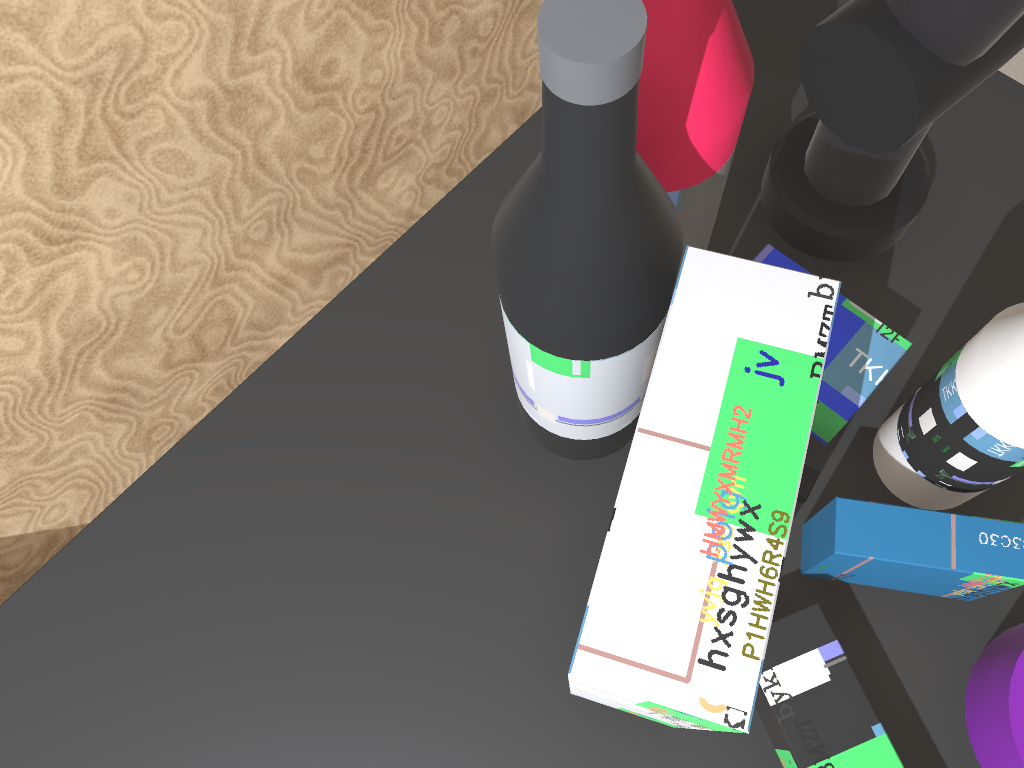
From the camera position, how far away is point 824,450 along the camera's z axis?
19.52 inches

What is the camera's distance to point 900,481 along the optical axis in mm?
468

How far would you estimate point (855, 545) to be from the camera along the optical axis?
0.409 m

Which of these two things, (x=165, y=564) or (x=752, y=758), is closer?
(x=752, y=758)

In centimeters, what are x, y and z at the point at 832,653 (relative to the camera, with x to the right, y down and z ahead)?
(15.5, 13.0, 41.9)

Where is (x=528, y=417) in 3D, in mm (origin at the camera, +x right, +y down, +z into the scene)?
(9, 19, 481)

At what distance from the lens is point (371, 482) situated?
1.663ft

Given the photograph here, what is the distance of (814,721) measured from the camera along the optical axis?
0.409m

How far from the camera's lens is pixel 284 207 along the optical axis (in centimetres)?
68.9

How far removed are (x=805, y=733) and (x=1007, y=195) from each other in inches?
14.18

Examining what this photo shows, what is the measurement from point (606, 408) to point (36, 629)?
13.58 inches

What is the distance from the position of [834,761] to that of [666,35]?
1.078 feet

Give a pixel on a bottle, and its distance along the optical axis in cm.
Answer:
(586, 238), 30.2 cm

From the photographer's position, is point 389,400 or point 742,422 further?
point 389,400

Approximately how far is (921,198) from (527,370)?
0.277m

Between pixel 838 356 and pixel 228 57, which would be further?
pixel 228 57

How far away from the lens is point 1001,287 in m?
0.524

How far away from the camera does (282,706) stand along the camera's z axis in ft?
1.527
